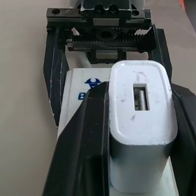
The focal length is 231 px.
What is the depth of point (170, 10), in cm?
27.9
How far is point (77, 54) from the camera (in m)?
0.198
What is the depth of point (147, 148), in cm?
7.1
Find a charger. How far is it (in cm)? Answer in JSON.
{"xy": [139, 121], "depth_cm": 7.5}
